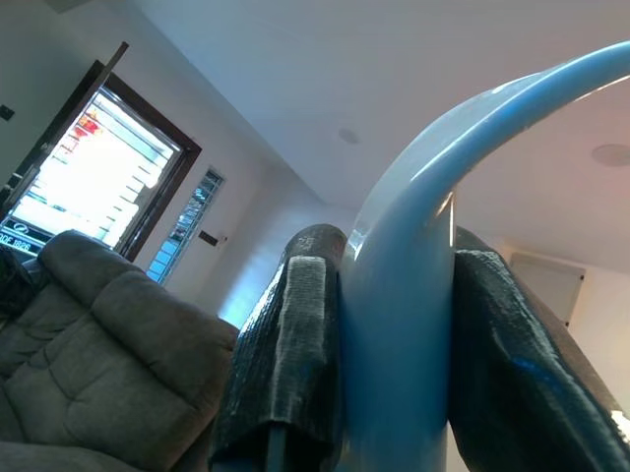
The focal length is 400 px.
What depth would a depth sensor at the camera report for the spot at [419, 444]?
(A) 7 cm (B) 3 cm (C) 10 cm (D) 5 cm

(A) 7 cm

Give me the range from the camera to the spot at [425, 435].
(A) 3 cm (B) 7 cm

(B) 7 cm

Tell me how far into the scene the spot at [393, 254] sits, measured from the camera.
(A) 2 cm (B) 6 cm (C) 4 cm

(B) 6 cm

Tell me the distance between the camera and the spot at [365, 292].
(A) 6 cm (B) 4 cm

(A) 6 cm

